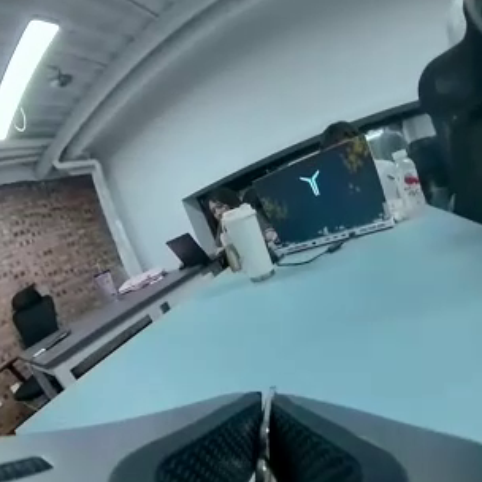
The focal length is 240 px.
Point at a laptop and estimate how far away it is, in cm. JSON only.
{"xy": [324, 198], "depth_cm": 64.4}
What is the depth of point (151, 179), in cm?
223.6
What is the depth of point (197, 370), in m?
0.32
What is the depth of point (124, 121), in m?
2.06
